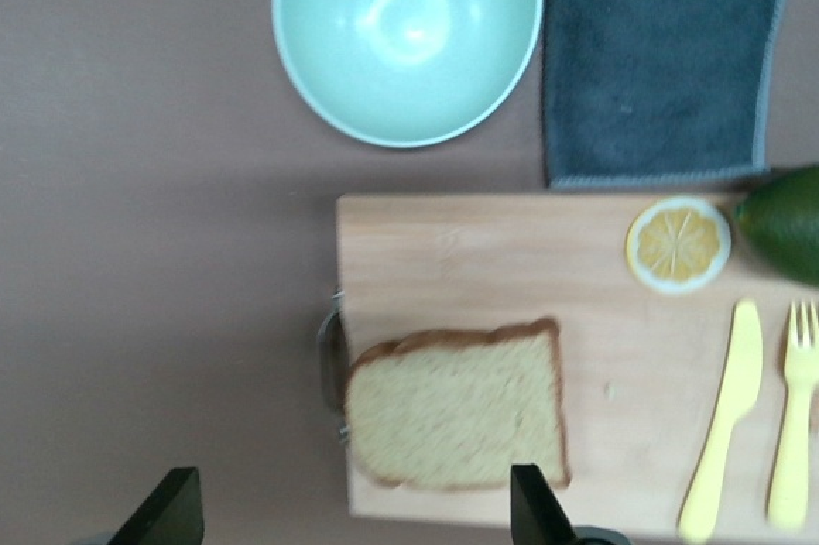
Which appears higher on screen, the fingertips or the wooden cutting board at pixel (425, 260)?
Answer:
the wooden cutting board at pixel (425, 260)
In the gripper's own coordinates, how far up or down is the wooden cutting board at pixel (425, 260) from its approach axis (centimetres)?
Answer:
4.8 cm up
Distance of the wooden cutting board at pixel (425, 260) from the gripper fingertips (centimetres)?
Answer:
approx. 19.9 cm
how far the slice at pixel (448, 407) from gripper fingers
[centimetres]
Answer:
approx. 19.8 cm
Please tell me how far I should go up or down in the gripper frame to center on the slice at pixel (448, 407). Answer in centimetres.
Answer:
4.7 cm down
